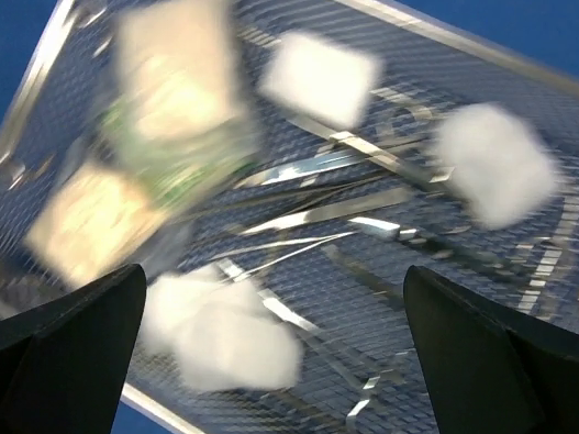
Measured from the camera, the spot at (x=270, y=418) is 11 inches away.
The spot at (x=433, y=96) appears at a camera distance of 11 inches.
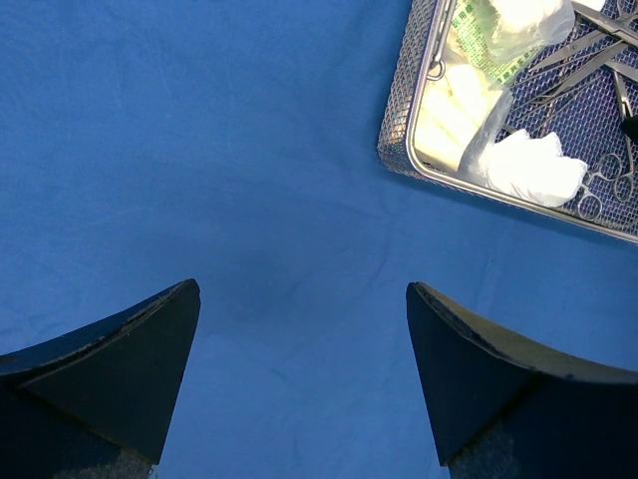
Measured from the camera, the spot at (x=83, y=211) is 11 inches away.
The spot at (x=371, y=428) appears at a camera distance of 15 inches.
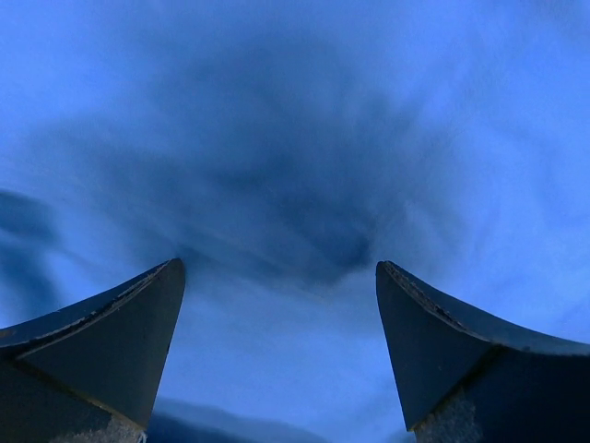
Measured from the camera, the spot at (x=483, y=112) is 5 inches away.
The spot at (x=133, y=53) appears at a camera distance of 4 inches.
